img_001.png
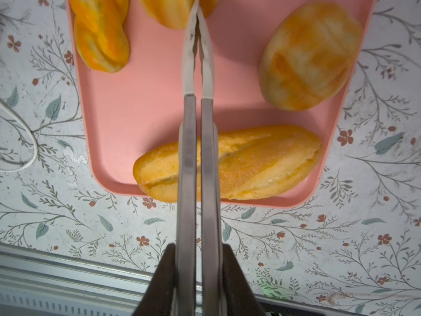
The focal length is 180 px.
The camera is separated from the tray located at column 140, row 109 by 8 in.
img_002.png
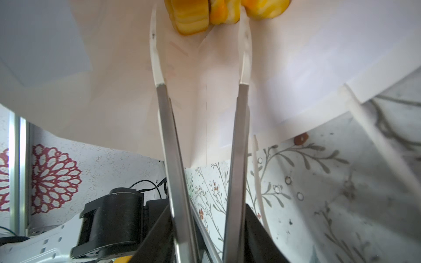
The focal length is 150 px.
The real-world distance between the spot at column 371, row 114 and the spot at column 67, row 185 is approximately 27 in.
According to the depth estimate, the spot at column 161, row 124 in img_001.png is 8 in from the camera.
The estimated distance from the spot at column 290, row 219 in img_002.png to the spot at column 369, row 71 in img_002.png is 4 in.
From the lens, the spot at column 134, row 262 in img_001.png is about 11 in away.
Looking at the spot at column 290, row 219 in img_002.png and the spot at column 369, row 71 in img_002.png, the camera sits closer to the spot at column 369, row 71 in img_002.png.
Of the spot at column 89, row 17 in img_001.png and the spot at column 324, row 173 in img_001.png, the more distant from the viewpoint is the spot at column 324, row 173 in img_001.png.
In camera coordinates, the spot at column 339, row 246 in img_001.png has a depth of 11 in.
